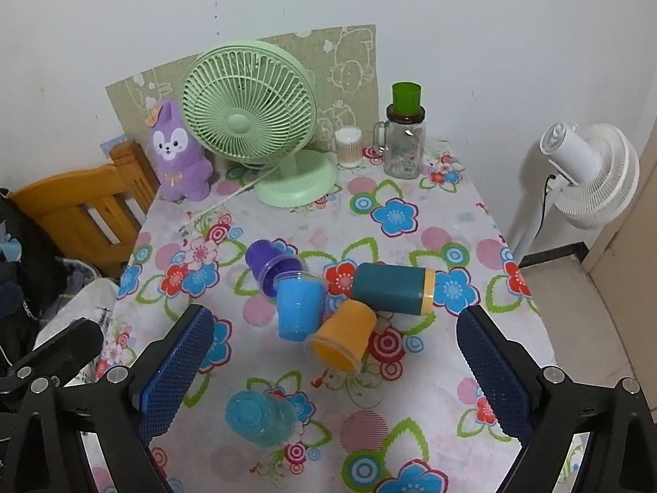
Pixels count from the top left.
Toward the orange cup at (341, 340), does the purple plush toy at (182, 165) need to move up or down in the image? -> Down
Ignoring horizontal offset, is the purple plush toy at (182, 165) down or up from the blue plastic cup at (301, 292) in the frame? -> Up
Up or down: where is the green lid at (406, 92) in the image relative to the purple plastic cup at (267, 262)? -> Up
As the camera sees it, how much left or right, up or down, and forward or back does the purple plush toy at (182, 165) need to travel to get to the white fan at (595, 161)? (Unit: cm) Round it. -> Right: 95 cm, then up: 3 cm, then back: 3 cm
If the white fan at (595, 161) were picked up and set down at the purple plastic cup at (267, 262), which way would it have moved across the image: left or right? -> Left
To end up at the blue plastic cup at (301, 292), should the purple plush toy at (182, 165) be nudged left or right? -> Right
Relative to the green lid at (406, 92), is the blue plastic cup at (301, 292) on the left or the right in the image? -> Left
